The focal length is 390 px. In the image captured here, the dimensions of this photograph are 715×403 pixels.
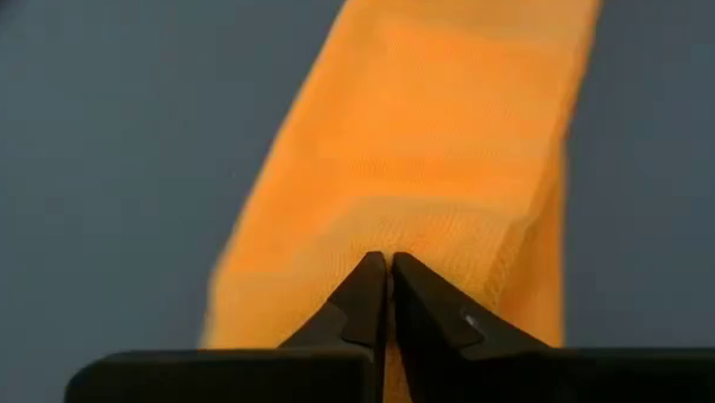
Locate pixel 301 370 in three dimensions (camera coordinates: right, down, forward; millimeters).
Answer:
(-5, 16, 35)

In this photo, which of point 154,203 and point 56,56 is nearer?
point 154,203

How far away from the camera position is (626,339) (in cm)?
16.4

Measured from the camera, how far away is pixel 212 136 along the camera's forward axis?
255 millimetres

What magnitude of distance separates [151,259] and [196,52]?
16.5cm

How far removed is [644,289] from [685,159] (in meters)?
0.08

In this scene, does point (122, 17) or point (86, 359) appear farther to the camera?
point (122, 17)

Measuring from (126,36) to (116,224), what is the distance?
0.18 metres

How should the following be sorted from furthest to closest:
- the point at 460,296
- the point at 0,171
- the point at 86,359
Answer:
the point at 0,171
the point at 86,359
the point at 460,296

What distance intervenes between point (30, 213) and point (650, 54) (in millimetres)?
403

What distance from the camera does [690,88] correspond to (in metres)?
0.21

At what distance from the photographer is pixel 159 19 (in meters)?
0.32

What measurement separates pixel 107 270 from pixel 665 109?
329 mm

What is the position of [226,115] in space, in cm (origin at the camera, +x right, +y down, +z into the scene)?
(-8.9, -5.8, 26.0)

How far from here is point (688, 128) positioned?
0.20 meters

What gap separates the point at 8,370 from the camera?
20.6 cm

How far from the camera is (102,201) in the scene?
0.25m

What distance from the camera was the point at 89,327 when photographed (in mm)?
209

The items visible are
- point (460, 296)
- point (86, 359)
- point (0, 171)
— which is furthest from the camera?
point (0, 171)

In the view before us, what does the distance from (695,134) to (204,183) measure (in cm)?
27.5

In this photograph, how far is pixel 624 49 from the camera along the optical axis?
0.23 m

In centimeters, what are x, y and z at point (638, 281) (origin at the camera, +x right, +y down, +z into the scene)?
(12.7, 3.6, 17.4)

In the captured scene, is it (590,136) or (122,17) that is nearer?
(590,136)
